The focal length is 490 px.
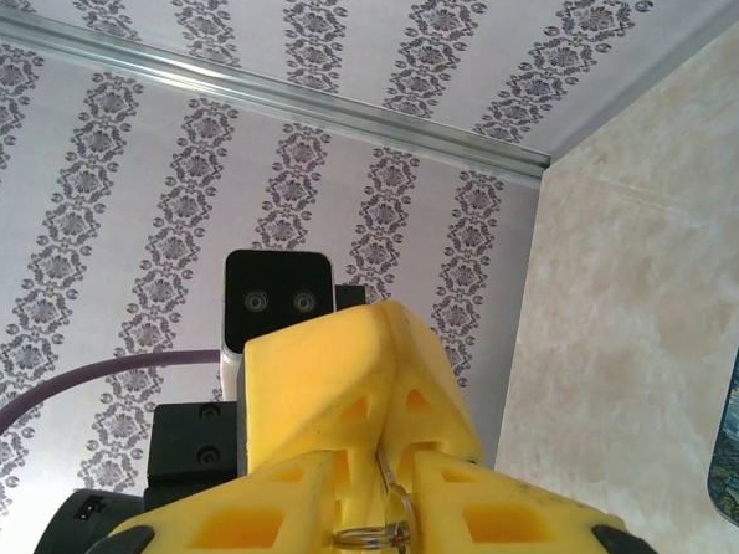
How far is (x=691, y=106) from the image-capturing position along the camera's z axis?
1.324 feet

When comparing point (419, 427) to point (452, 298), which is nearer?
point (419, 427)

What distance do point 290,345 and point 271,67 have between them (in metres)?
0.64

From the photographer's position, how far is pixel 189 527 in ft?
0.21

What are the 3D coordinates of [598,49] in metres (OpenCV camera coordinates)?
(0.233, -0.232, 0.498)

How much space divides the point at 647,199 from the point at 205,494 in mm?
461

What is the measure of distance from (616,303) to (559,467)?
0.550ft

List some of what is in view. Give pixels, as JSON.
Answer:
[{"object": "key ring", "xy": [374, 535]}]

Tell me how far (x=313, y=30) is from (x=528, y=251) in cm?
41.6

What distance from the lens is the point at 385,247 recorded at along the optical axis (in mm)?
705

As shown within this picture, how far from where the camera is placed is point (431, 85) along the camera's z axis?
2.045 ft

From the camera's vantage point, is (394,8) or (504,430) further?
(504,430)

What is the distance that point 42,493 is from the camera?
599 mm

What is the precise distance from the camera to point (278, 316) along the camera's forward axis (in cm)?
18.4

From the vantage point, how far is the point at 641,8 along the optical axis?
0.44 meters

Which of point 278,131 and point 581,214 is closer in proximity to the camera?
point 581,214

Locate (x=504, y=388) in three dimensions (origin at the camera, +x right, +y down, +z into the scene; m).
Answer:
(0.192, 0.158, 0.689)

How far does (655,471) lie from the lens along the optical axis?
0.34 m
